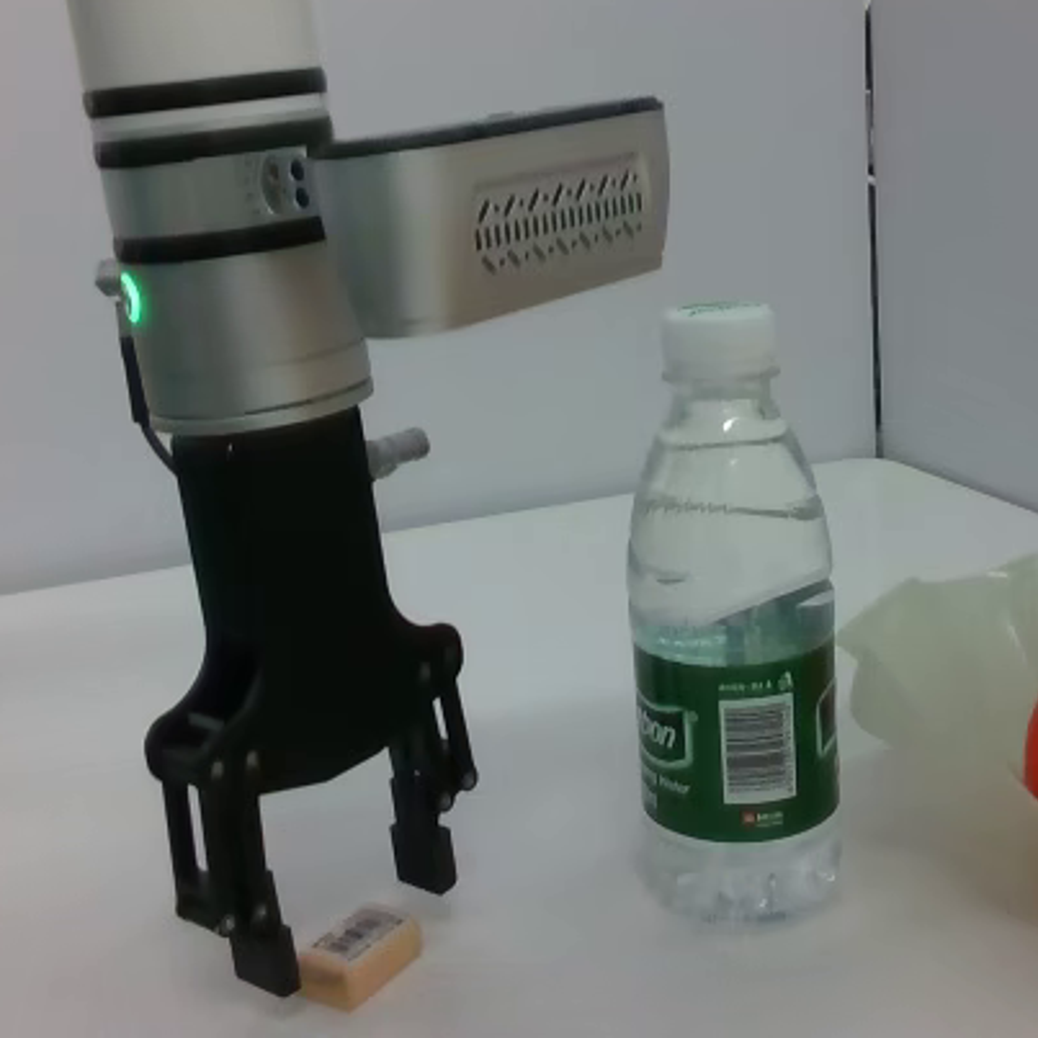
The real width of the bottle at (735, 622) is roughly 6 centimeters.
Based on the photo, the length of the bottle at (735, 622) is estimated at 18 centimeters.
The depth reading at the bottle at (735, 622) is 43 centimeters.
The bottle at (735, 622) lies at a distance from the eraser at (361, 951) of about 14 centimeters.
